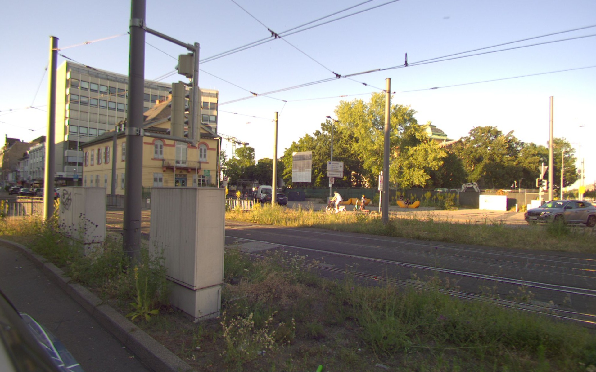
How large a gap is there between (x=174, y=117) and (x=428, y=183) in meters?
69.0

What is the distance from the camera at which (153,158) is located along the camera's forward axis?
39.5 meters

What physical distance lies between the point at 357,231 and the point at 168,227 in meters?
7.37

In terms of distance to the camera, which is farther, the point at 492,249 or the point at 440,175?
the point at 440,175

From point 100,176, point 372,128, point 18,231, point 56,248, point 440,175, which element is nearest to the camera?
point 56,248

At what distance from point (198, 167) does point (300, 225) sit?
31.8 m

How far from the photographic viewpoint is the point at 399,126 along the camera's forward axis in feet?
214

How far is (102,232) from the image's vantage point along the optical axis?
616 centimetres

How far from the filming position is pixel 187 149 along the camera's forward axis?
4163 centimetres

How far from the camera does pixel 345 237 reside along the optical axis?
1041 centimetres

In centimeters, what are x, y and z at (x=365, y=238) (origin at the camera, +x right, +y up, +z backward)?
(238, -173, -1025)

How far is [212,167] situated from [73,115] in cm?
4331

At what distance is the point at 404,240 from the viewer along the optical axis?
32.9 feet

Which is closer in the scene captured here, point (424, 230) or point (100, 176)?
point (424, 230)

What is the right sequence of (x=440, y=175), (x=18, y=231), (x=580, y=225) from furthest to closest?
(x=440, y=175), (x=580, y=225), (x=18, y=231)

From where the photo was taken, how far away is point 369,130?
189 ft

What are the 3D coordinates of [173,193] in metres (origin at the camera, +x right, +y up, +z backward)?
(-1.40, -0.10, -3.61)

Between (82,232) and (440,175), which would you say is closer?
(82,232)

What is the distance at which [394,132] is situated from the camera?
5978 cm

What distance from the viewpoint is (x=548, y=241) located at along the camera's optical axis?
9.76 m

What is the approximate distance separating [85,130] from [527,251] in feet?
260

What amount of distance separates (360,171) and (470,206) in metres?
28.1

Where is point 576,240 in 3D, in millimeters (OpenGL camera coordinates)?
(9326, -1775, -10195)
